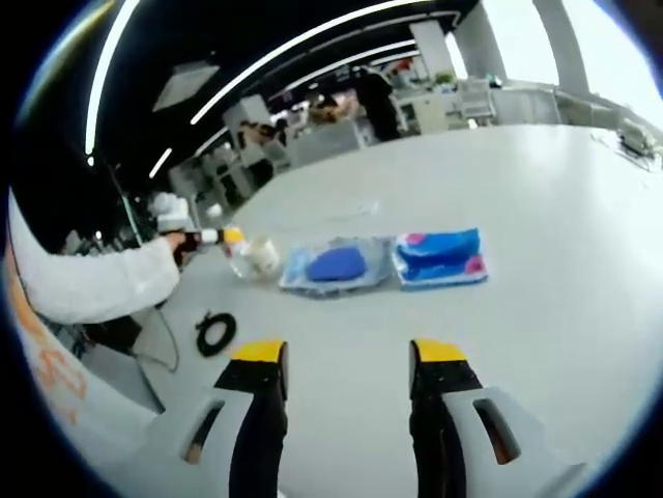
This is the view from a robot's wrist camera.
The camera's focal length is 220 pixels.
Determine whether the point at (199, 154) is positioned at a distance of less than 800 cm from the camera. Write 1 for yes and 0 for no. 1
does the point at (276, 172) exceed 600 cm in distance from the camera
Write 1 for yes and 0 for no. 0
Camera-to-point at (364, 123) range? 248.3 cm
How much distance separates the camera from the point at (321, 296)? 34.6 cm
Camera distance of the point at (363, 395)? 19.9 cm
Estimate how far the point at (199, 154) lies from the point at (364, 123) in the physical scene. 379.7 cm
